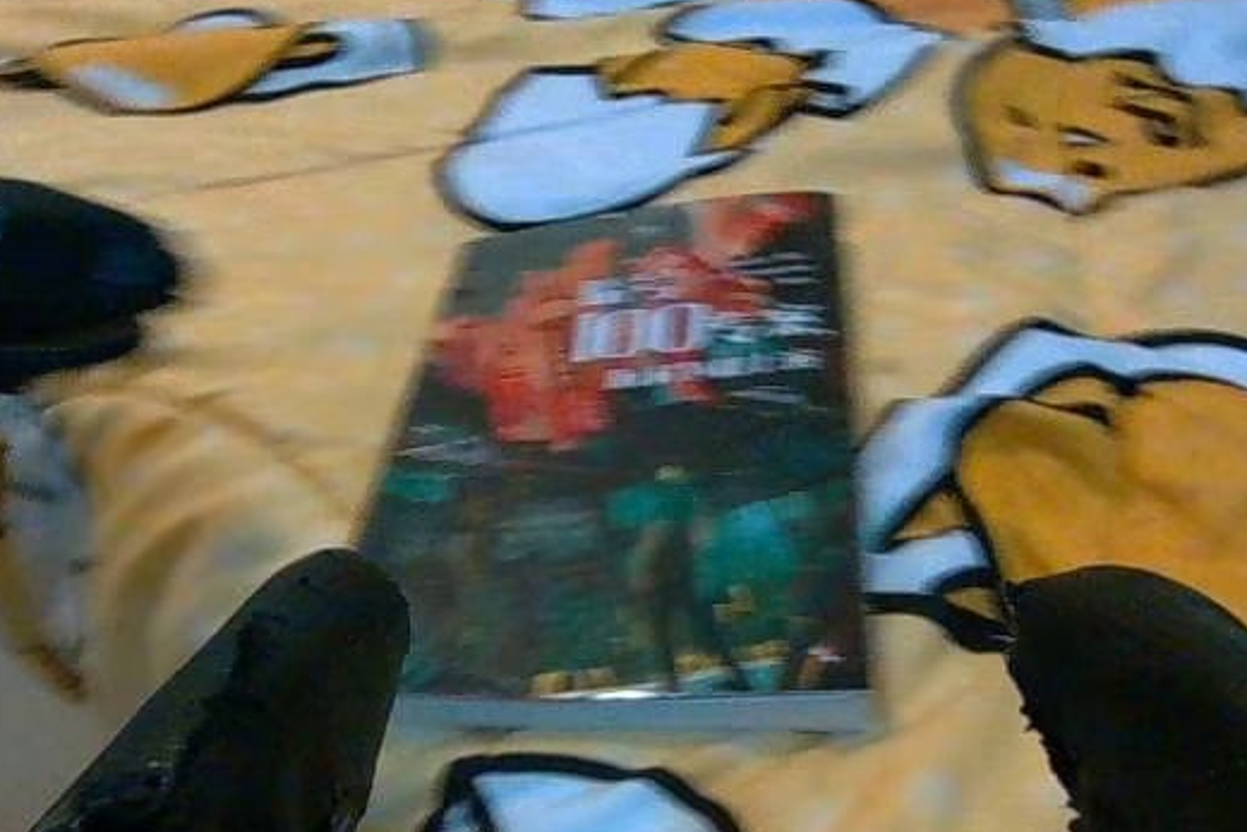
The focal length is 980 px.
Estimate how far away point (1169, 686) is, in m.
0.075
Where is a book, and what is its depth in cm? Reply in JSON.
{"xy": [615, 509], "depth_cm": 26.9}
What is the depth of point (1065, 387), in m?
0.272
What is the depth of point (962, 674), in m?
0.227
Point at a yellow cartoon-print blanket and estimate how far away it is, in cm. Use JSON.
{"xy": [1125, 185], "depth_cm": 35.6}
